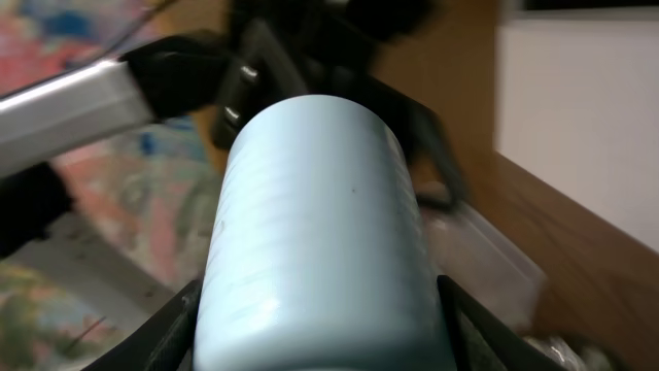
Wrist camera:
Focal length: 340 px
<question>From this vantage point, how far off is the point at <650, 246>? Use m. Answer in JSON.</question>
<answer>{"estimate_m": 0.584}</answer>
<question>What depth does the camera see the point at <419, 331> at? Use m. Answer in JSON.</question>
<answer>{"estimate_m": 0.069}</answer>
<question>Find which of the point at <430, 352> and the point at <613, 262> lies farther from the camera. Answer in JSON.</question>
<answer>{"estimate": "point at <613, 262>"}</answer>
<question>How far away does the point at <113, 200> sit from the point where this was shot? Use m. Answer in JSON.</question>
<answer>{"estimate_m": 0.955}</answer>
